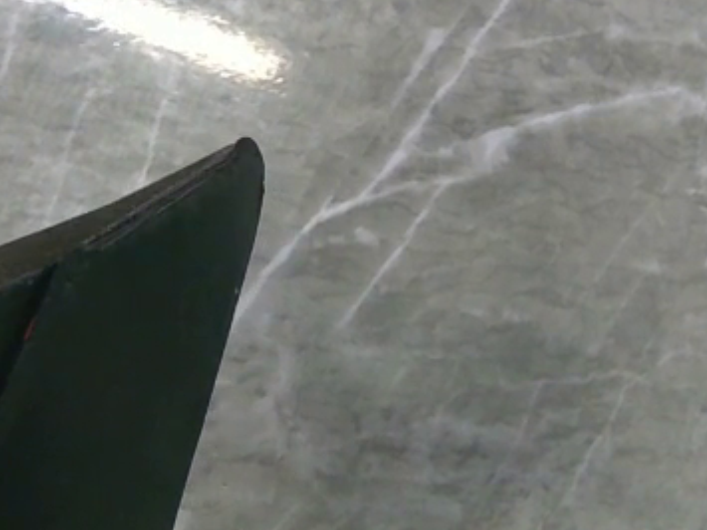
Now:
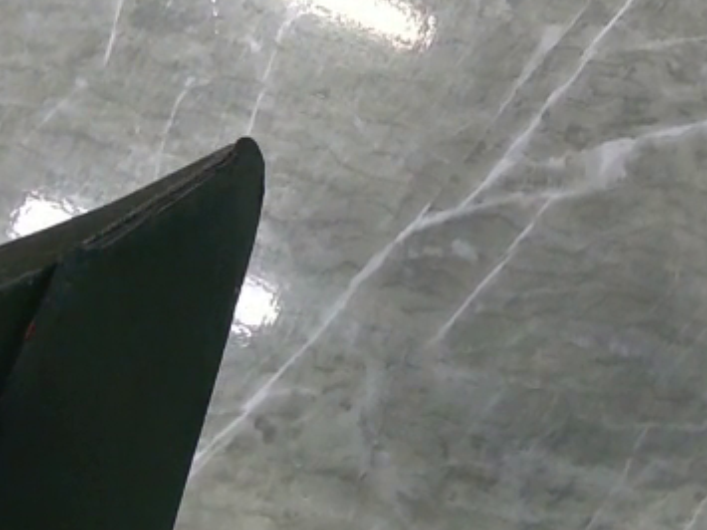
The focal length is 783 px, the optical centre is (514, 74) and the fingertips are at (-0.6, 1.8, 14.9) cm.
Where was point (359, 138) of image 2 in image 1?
[262, 138]
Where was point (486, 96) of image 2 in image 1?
[379, 95]
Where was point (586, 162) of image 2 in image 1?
[472, 150]
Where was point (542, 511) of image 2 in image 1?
[451, 471]
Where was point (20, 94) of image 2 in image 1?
out of view
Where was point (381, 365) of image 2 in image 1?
[292, 351]
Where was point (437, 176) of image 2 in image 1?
[337, 170]
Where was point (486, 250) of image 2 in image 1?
[387, 235]
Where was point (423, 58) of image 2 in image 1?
[319, 62]
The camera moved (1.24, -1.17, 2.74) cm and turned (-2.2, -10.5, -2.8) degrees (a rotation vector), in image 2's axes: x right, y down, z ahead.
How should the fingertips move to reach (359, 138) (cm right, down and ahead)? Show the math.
In image 1: (262, 138)
Lens distortion: small
With the camera's turn undone = (262, 138) rotated by (2.2, 10.5, 2.8) degrees = (412, 97)
Parallax in x = 412 − 359 = 53 px
Pixels from centre = 412 − 514 = -102 px
Depth = (focal length × move right − pixels from centre × move ahead) / parallax = (783 × 1.24 − (-102) × 2.74) / 53 = (970.92 − (-279.48)) / 53 = 1250.4 / 53 = 23.6 cm
Right of the camera = (x − centre x) × depth / focal length = (359 − 514) × 23.6 / 783 = -4.7 cm
Down from the camera = (y − centre y) × depth / focal length = (138 − 74) × 23.6 / 783 = 1.9 cm
From the fingertips = (right, down, depth) − fingertips = (-4.7, 1.9, 23.6) − (-0.6, 1.8, 14.9) = (-4.1, 0.1, 8.7) cm
If I closed now, would that point be between the fingertips? no
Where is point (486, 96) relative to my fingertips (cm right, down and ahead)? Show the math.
In image 1: (379, 95)
Lens distortion: small
With the camera's turn undone = (379, 95) rotated by (2.2, 10.5, 2.8) degrees = (524, 62)
Parallax in x = 524 − 486 = 38 px
Pixels from centre = 524 − 514 = 10 px
Depth = (focal length × move right − pixels from centre × move ahead) / parallax = (783 × 1.24 − 10 × 2.74) / 38 = (970.92 − 27.4) / 38 = 943.52 / 38 = 24.8 cm
Right of the camera = (x − centre x) × depth / focal length = (486 − 514) × 24.8 / 783 = -0.9 cm
Down from the camera = (y − centre y) × depth / focal length = (96 − 74) × 24.8 / 783 = 0.7 cm
From the fingertips = (right, down, depth) − fingertips = (-0.9, 0.7, 24.8) − (-0.6, 1.8, 14.9) = (-0.3, -1.1, 9.9) cm
If I closed now, would that point be between the fingertips? no
